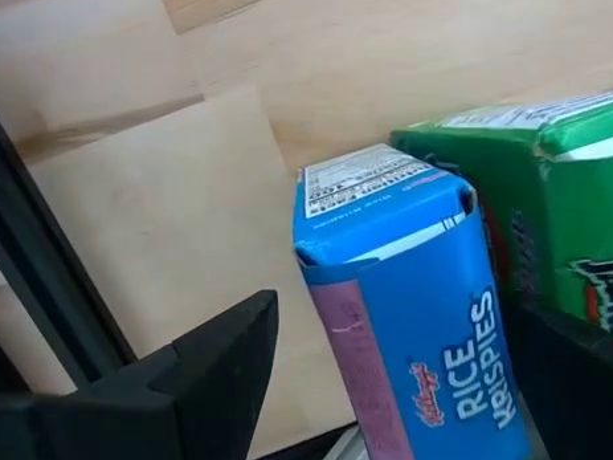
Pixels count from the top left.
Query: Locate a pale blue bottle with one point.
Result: No pale blue bottle in view, so I can't say.
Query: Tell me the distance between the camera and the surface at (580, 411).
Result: 7.0 cm
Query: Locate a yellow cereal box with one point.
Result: I can't spot any yellow cereal box.
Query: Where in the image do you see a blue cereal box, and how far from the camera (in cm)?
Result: (413, 325), 8.4 cm
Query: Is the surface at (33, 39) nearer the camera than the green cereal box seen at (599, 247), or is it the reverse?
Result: the green cereal box seen at (599, 247)
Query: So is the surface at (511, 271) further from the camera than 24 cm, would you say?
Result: nope
